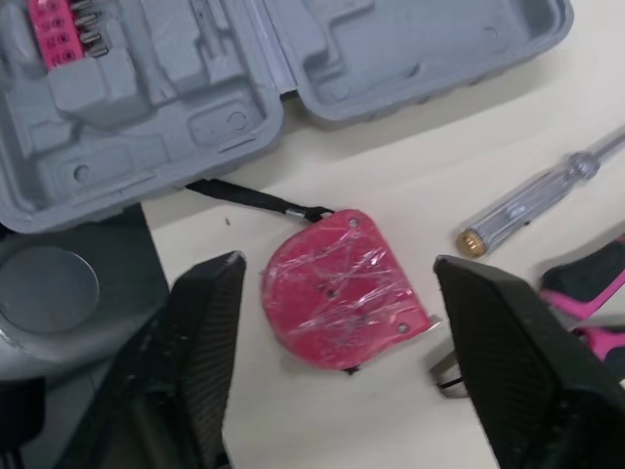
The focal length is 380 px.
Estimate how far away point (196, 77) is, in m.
0.155
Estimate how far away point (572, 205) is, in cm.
16.8
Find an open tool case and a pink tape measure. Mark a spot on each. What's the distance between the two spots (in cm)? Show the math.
Open tool case: pixel (420, 38), depth ≈ 16.6 cm
Pink tape measure: pixel (342, 288), depth ≈ 14.8 cm
Offset in the image plane ≈ 11.4 cm
Depth offset = 16.6 - 14.8 = 1.8 cm
Total distance = √(offset in the image plane² + depth offset²) = √(11.4² + 1.8²) = 11.5 cm
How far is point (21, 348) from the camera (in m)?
0.214
